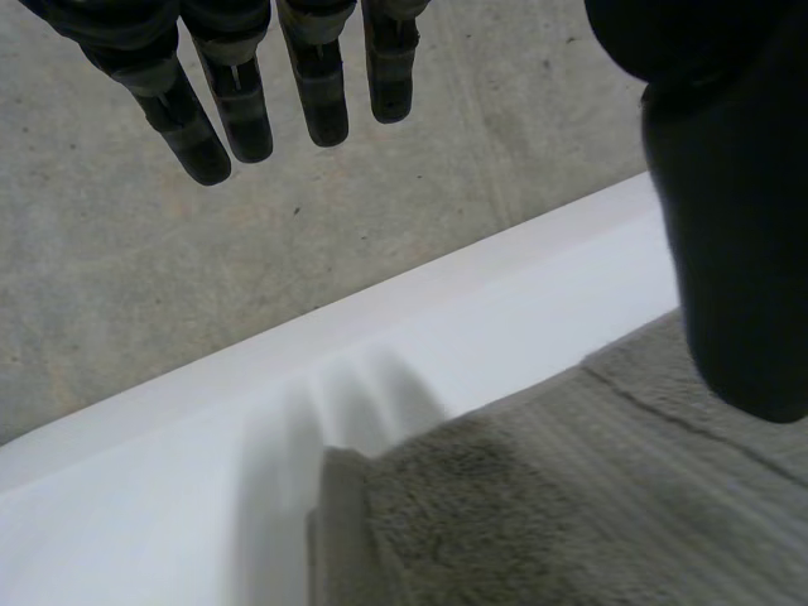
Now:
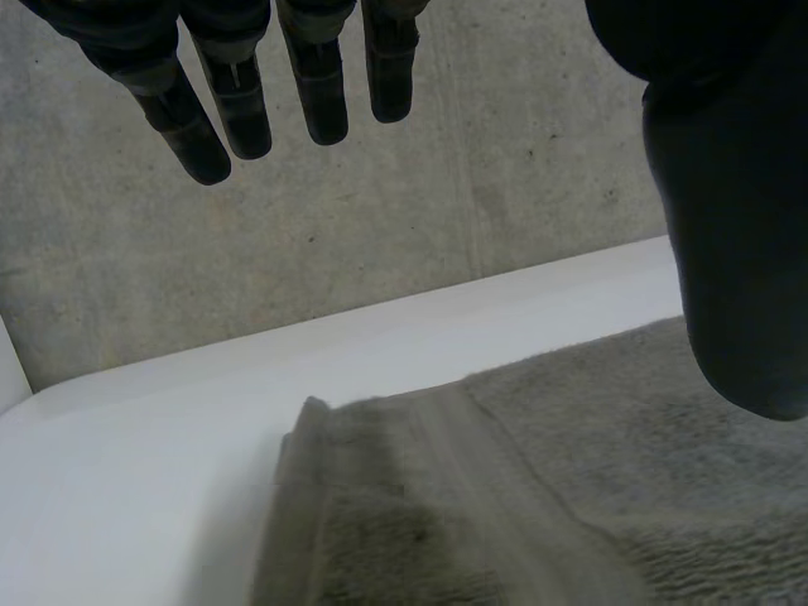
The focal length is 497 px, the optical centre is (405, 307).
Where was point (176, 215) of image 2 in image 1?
[118, 204]
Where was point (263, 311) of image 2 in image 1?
[251, 309]
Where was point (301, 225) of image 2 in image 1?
[280, 194]
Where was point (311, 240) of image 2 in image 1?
[296, 211]
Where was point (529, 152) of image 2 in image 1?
[544, 63]
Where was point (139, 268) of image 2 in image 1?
[83, 280]
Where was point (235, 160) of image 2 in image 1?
hidden
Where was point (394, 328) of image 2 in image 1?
[428, 301]
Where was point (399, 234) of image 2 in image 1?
[404, 187]
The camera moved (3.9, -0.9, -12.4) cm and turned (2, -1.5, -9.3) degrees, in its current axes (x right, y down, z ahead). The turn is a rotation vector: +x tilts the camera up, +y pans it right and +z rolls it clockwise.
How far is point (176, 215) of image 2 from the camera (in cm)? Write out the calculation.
In image 1: (118, 204)
Lens distortion: small
With the camera's turn undone = (118, 204) rotated by (-2, 1.5, 9.3) degrees = (156, 180)
Parallax in y = 180 − 215 = -35 px
Pixels from centre = 180 − 307 = -127 px
Depth = (focal length × move down − pixels from centre × move ahead) ÷ parallax = (497 × (-0.9) − (-127) × (-12.4)) ÷ (-35) = (-447.3 − 1574.8) ÷ (-35) = -2022.1 ÷ (-35) = 57.8 cm
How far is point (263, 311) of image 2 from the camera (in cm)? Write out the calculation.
In image 1: (251, 309)
Lens distortion: small
With the camera's turn undone = (251, 309) rotated by (-2, 1.5, 9.3) degrees = (265, 303)
Parallax in y = 303 − 311 = -8 px, too small to triangulate
Depth ≈ 62.3 cm
